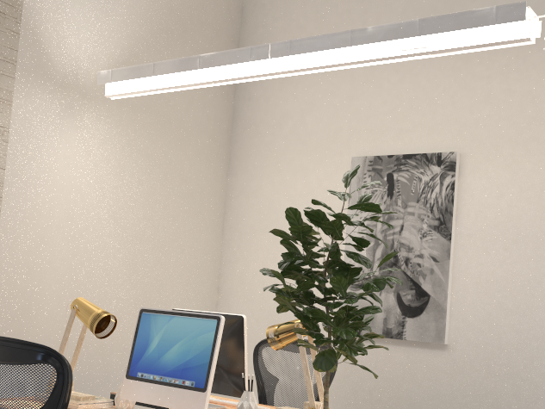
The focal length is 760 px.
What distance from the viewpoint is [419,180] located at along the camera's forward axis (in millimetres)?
4883

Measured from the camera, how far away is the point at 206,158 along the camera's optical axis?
5.61m

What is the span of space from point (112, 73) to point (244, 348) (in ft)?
5.58

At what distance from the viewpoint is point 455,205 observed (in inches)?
187

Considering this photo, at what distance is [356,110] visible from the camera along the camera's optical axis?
5.28 meters

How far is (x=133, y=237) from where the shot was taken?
16.3 feet

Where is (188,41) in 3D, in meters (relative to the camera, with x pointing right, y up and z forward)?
(-0.59, 1.15, 5.47)

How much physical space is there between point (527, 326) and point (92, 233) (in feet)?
8.67

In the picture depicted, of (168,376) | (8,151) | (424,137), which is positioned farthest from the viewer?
(424,137)

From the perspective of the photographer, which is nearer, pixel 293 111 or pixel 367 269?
pixel 367 269

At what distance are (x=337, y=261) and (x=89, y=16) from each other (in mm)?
2813

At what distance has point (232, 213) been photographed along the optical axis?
5.75 m

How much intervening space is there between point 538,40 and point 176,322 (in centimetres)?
283

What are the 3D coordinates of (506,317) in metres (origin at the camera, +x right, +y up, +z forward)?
(1.37, -0.66, 4.48)

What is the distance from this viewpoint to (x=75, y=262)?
457cm

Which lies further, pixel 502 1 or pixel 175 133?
pixel 175 133

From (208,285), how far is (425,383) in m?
1.76

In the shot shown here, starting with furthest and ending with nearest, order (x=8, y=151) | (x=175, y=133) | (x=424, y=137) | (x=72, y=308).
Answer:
1. (x=175, y=133)
2. (x=424, y=137)
3. (x=8, y=151)
4. (x=72, y=308)

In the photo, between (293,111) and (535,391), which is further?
(293,111)

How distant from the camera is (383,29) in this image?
332 centimetres

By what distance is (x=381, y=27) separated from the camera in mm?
3328

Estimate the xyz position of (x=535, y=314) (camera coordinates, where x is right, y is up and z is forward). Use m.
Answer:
(1.50, -0.63, 4.40)

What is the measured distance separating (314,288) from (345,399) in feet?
2.54
